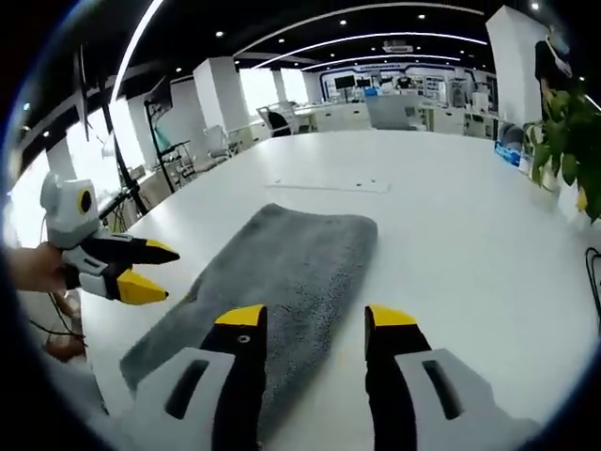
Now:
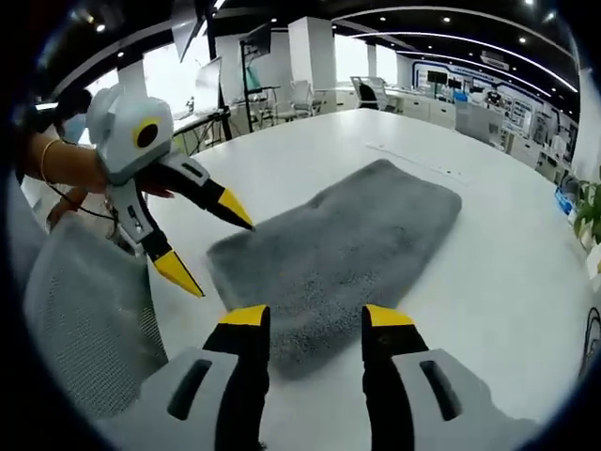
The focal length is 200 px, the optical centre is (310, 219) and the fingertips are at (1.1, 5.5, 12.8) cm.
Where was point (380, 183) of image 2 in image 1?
[267, 238]
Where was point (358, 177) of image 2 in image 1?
[242, 237]
